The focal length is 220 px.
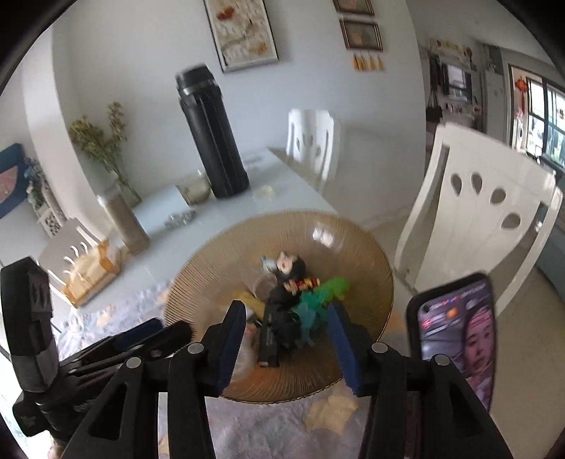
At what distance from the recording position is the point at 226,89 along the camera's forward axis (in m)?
0.730

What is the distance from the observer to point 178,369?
0.062 metres

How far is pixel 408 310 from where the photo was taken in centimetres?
11.4

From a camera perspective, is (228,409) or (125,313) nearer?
(228,409)

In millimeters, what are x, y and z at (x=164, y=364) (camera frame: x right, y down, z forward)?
(-49, 46, 71)

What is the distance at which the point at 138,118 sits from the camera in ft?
2.143

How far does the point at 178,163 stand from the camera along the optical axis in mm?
858

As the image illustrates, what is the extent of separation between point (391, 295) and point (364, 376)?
13.9 cm

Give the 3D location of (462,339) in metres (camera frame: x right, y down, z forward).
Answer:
(0.116, 0.058, 0.098)

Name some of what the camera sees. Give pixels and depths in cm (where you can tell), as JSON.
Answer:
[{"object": "phone", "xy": [456, 339], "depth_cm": 9.9}, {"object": "white chair", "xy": [487, 212]}, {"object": "small doll-like toy", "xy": [288, 265], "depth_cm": 29.5}]

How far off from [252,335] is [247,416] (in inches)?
3.85

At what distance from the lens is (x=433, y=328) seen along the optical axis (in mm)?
104

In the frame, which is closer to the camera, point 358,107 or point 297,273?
point 297,273

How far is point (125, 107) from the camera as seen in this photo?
592 millimetres

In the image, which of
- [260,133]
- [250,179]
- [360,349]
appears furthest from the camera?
[260,133]

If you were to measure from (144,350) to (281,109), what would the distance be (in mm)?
1046

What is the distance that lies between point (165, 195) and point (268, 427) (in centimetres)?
87.9

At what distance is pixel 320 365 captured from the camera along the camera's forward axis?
0.659ft
